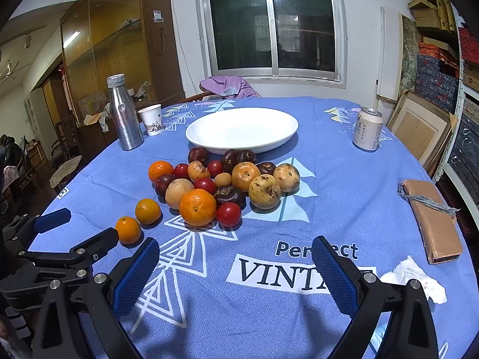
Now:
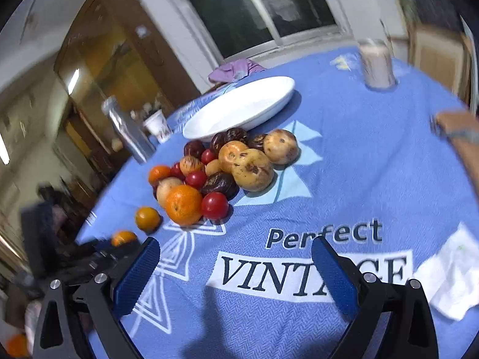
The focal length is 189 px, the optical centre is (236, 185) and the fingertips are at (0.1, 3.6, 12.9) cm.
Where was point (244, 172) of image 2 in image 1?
[262, 192]
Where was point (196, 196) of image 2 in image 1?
[214, 202]
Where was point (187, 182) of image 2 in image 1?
[197, 186]
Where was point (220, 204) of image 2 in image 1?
[236, 214]
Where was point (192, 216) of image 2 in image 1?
[206, 220]
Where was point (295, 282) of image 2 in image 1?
[302, 280]
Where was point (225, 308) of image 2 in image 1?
[247, 300]
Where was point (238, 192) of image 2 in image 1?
[246, 206]
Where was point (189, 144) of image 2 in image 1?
[196, 149]
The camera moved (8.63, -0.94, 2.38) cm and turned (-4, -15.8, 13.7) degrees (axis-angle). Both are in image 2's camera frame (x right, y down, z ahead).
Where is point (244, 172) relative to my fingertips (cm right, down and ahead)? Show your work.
Same point in image 1: (262, 192)
Lens distortion: small
With the camera's turn undone = (262, 192) rotated by (4, 15.8, -13.7) degrees = (318, 165)
Shift in x = 318 − 244 = 74 px
Pixels from centre = 318 − 236 = 82 px
Depth = (focal length × move right − pixels from centre × move ahead) ÷ shift = (189 × 8.63 − 82 × 2.38) ÷ 74 = (1631.07 − 195.16) ÷ 74 = 1435.91 ÷ 74 = 19.4 cm
Right of the camera = (x − centre x) × depth ÷ focal length = (244 − 236) × 19.4 ÷ 189 = 0.8 cm
Down from the camera = (y − centre y) × depth ÷ focal length = (172 − 185) × 19.4 ÷ 189 = -1.3 cm
Offset = (right, down, depth) − fingertips = (0.8, -1.3, 19.4) − (0.1, 3.6, 12.9) = (0.7, -4.9, 6.5) cm
Would closing now pinch that exact spot? no
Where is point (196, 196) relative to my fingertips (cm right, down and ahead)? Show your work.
Same point in image 1: (214, 202)
Lens distortion: small
With the camera's turn undone = (214, 202) rotated by (4, 15.8, -13.7) degrees = (269, 187)
Shift in x = 269 − 196 = 73 px
Pixels from centre = 269 − 236 = 33 px
Depth = (focal length × move right − pixels from centre × move ahead) ÷ shift = (189 × 8.63 − 33 × 2.38) ÷ 73 = (1631.07 − 78.54) ÷ 73 = 1552.53 ÷ 73 = 21.3 cm
Right of the camera = (x − centre x) × depth ÷ focal length = (196 − 236) × 21.3 ÷ 189 = -4.5 cm
Down from the camera = (y − centre y) × depth ÷ focal length = (196 − 185) × 21.3 ÷ 189 = 1.2 cm
Offset = (right, down, depth) − fingertips = (-4.5, 1.2, 21.3) − (0.1, 3.6, 12.9) = (-4.6, -2.4, 8.4) cm
Would closing now pinch that exact spot? no
